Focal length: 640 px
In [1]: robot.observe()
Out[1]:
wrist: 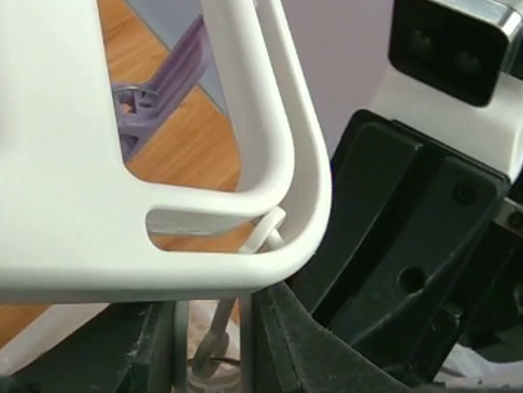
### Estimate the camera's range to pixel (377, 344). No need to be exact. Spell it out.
Twenty-one centimetres

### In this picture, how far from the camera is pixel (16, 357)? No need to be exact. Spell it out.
Forty-two centimetres

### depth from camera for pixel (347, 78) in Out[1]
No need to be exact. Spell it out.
Eighty-six centimetres

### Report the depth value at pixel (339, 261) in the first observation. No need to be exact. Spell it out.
Twenty-two centimetres

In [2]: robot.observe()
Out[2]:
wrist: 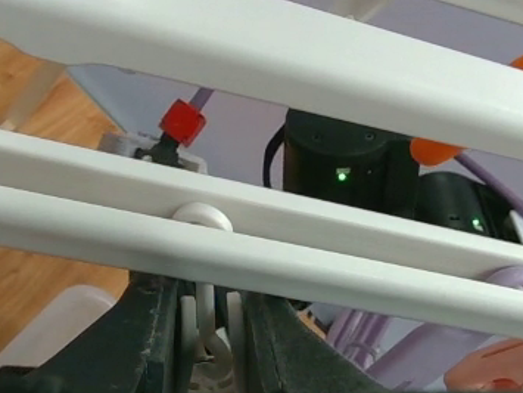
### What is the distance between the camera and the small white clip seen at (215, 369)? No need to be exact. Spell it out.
Twelve centimetres

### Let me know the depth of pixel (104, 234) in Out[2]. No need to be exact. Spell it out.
Ten centimetres

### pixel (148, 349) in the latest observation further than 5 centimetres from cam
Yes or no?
Yes

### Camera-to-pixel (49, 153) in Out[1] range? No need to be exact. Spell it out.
Nine centimetres

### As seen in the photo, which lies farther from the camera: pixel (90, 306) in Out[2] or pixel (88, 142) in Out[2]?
Pixel (88, 142) in Out[2]

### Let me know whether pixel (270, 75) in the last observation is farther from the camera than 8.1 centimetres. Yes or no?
Yes

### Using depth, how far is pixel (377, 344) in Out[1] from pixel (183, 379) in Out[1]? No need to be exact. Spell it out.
Ten centimetres

